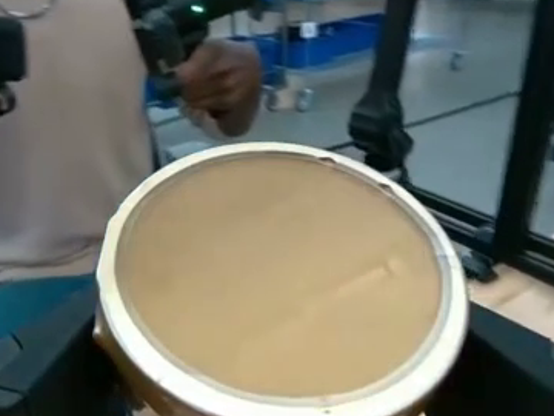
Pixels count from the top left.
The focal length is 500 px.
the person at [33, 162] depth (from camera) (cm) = 65.8
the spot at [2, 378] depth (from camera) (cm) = 5.8
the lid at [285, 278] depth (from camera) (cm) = 8.6
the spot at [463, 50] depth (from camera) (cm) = 507.4
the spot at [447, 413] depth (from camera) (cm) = 8.9
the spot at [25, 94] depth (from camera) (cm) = 61.2
